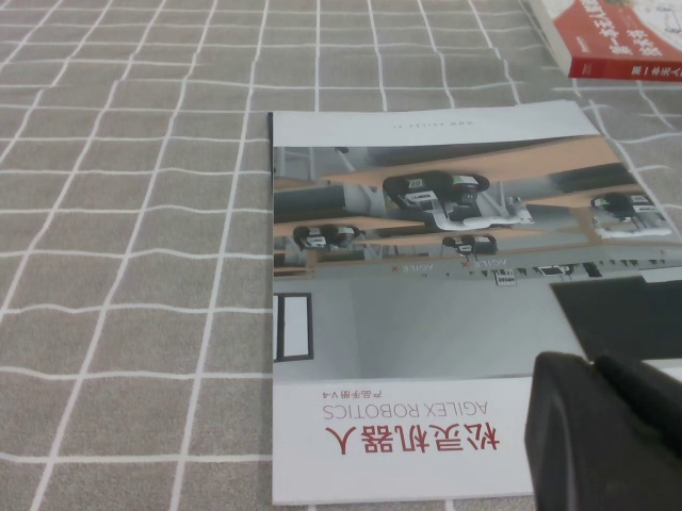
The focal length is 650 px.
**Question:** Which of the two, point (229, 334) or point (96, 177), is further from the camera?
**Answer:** point (96, 177)

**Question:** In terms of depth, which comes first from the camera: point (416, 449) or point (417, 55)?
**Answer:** point (416, 449)

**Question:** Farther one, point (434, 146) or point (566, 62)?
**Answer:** point (566, 62)

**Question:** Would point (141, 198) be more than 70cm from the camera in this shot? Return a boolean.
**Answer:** False

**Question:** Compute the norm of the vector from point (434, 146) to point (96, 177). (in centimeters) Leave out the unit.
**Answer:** 20.6

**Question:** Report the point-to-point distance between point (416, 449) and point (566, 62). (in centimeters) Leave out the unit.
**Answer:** 33.9

